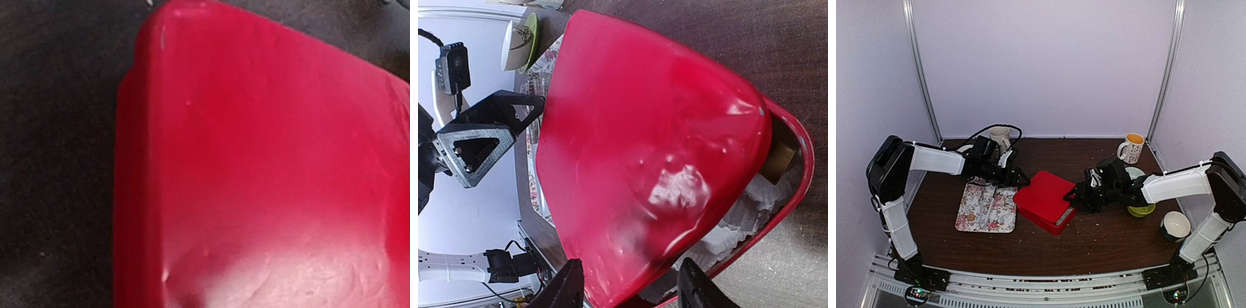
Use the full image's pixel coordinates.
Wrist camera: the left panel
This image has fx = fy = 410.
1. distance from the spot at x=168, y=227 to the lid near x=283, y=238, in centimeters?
4.3 cm
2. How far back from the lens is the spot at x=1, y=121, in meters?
0.143 m
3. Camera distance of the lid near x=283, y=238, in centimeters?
13.3 cm
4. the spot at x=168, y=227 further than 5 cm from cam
yes
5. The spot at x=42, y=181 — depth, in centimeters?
14.9 cm
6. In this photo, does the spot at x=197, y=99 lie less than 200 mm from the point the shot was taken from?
yes
